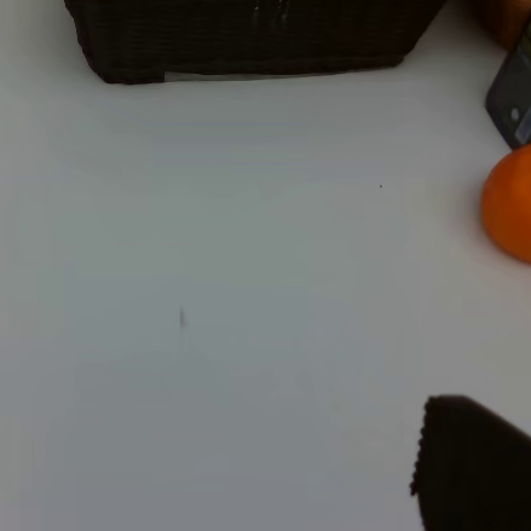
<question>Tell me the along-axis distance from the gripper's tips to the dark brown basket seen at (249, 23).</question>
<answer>around 16.3 inches</answer>
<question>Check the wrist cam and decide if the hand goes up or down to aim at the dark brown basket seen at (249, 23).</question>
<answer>up</answer>
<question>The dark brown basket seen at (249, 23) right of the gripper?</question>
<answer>yes</answer>
